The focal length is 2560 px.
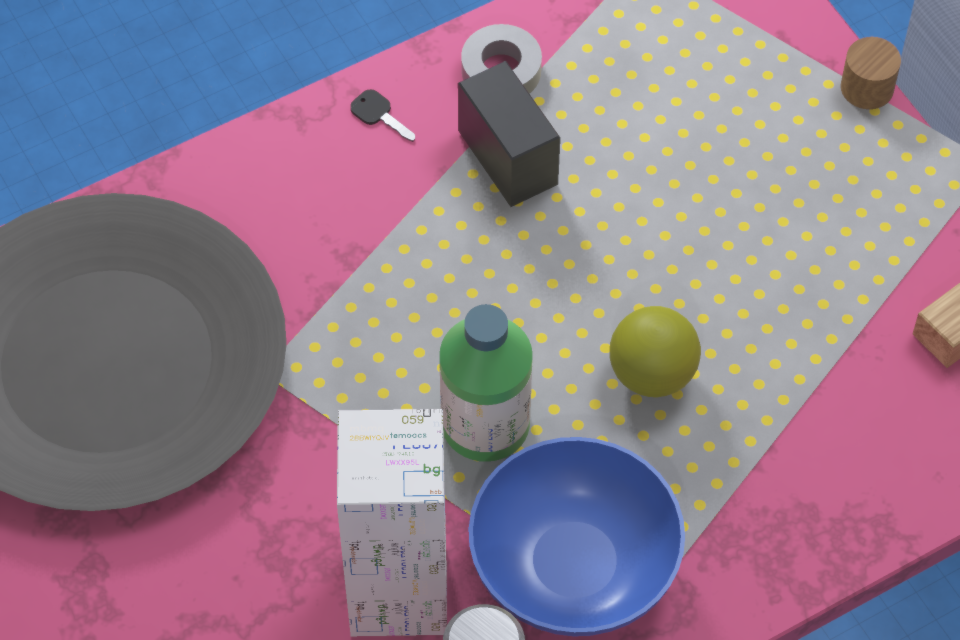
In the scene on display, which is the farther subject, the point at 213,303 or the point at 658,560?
the point at 213,303

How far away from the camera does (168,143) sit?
3118 millimetres

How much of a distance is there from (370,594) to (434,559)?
0.069 m

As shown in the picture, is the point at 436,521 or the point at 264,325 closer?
the point at 436,521

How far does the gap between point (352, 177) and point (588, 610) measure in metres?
0.408

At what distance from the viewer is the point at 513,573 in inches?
71.14

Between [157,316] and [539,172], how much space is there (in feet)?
1.013

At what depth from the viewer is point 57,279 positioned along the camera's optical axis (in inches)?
76.19

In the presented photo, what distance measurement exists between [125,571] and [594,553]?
0.333 meters

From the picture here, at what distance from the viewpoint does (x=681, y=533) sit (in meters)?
1.779

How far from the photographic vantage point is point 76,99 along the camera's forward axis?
3151mm

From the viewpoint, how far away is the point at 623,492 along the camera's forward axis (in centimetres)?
182.9

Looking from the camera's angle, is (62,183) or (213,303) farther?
(62,183)

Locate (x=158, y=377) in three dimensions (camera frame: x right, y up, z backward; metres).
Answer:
(-0.237, -0.042, -1.893)

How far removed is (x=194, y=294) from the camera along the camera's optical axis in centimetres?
192.8

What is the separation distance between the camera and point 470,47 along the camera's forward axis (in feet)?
6.652

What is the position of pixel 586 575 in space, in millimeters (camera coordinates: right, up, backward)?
(75, -180, -1810)
